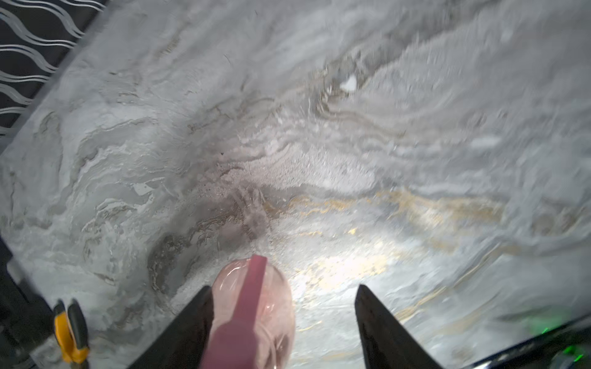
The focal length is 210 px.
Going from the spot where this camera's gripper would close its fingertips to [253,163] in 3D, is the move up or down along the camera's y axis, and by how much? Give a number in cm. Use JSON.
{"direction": "up", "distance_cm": 7.5}

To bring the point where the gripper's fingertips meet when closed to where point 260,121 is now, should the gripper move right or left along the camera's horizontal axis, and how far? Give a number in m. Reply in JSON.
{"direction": "left", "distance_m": 0.039}

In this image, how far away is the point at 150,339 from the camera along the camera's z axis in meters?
0.383

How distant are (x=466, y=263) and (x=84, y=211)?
618mm

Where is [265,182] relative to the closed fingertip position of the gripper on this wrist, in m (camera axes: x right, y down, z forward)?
(-0.032, -0.048, 0.217)

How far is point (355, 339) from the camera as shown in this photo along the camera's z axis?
0.317 metres

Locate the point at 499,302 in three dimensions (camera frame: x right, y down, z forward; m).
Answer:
(0.285, 0.152, 0.276)

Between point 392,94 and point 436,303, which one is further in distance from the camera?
point 436,303

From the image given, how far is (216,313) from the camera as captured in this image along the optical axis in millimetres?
185

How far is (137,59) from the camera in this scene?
323 mm

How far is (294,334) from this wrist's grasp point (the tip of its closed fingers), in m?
0.289

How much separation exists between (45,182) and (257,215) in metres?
0.408

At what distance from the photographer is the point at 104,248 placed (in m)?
0.376

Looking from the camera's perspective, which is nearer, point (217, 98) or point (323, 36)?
point (323, 36)

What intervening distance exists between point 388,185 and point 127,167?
414 millimetres

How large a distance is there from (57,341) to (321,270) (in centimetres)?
53.2

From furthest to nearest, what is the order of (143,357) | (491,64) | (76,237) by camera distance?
(76,237) → (491,64) → (143,357)

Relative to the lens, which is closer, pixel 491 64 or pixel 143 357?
pixel 143 357

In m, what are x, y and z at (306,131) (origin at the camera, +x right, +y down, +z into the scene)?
(0.029, -0.065, 0.293)

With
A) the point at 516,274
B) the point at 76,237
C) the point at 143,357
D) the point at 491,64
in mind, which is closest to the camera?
the point at 143,357

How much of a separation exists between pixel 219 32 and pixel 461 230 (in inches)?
16.53

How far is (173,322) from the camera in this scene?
0.073m

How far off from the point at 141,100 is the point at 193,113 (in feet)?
0.301

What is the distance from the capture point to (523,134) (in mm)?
251

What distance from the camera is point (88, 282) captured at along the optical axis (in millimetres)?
391

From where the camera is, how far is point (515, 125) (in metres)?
0.251

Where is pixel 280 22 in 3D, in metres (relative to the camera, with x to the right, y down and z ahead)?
(-0.008, -0.201, 0.282)
